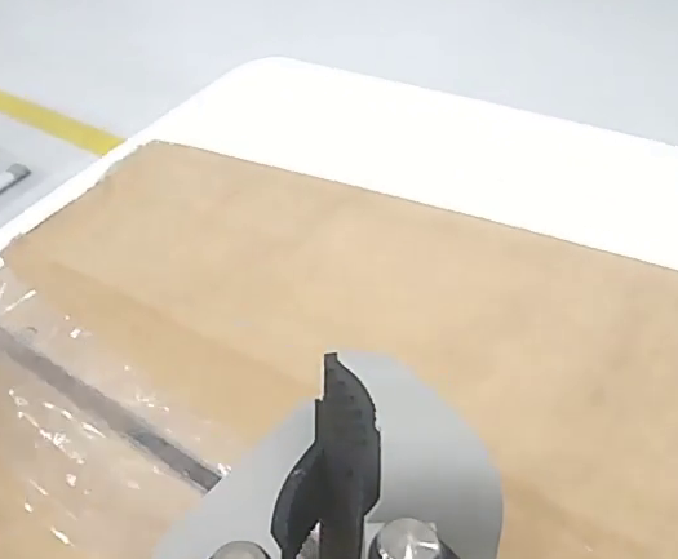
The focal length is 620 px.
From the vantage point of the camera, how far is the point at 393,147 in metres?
0.566

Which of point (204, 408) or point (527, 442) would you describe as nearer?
point (527, 442)

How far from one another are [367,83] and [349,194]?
17.88 inches

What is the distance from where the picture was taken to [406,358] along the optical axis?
169 millimetres

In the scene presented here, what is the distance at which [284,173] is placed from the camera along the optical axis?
0.838 feet

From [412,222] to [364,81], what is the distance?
0.482 m

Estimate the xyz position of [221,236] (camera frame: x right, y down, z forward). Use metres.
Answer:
(-0.045, -0.014, 0.232)

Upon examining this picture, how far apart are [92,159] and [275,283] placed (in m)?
2.037

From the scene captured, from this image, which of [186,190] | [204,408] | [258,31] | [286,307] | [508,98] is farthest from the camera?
[258,31]

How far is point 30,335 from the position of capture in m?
0.210

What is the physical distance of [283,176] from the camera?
0.254 metres

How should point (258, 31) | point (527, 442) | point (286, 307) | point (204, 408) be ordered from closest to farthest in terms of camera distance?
point (527, 442) < point (204, 408) < point (286, 307) < point (258, 31)

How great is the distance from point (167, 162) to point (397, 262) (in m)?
0.133

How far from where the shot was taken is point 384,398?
0.102 metres

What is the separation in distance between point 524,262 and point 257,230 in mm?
95

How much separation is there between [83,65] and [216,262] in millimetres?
2751

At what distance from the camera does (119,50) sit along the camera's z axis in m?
2.657

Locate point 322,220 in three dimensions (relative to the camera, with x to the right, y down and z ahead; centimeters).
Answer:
(-0.8, -2.0, 22.6)

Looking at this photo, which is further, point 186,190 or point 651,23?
point 651,23

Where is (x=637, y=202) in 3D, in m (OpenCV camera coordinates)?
(0.204, -0.053, 0.446)

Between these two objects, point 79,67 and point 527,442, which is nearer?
point 527,442

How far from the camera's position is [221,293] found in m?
0.207

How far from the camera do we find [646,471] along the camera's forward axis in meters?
0.129
